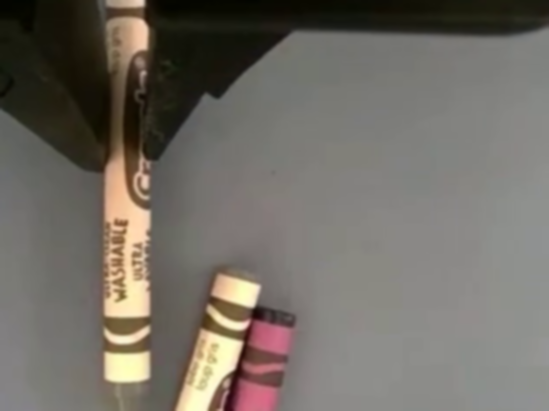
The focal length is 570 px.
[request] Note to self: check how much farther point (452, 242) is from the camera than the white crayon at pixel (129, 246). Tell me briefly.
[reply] by 1 inch
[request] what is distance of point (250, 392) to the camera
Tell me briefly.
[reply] 4 inches.
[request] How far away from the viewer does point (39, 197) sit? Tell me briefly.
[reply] I'd say 4 inches.
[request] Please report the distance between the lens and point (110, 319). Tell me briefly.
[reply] That's 4 inches.
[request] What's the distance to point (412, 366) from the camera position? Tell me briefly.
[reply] I'd estimate 5 inches.
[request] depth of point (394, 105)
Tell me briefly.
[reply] It's about 5 inches away.
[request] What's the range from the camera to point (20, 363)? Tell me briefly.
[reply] 4 inches.
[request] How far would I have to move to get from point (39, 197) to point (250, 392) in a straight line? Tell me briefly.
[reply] Best guess: 2 inches.
